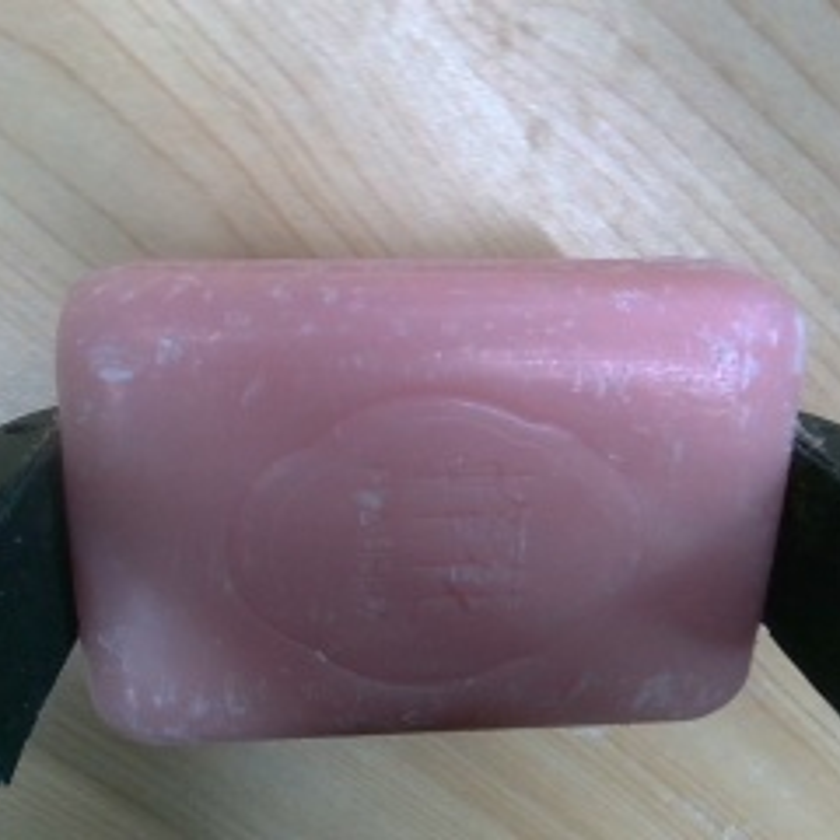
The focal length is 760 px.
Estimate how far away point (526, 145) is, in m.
0.11
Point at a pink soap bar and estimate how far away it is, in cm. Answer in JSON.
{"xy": [428, 463], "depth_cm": 6.8}
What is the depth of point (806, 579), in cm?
7.7
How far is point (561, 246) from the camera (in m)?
0.11
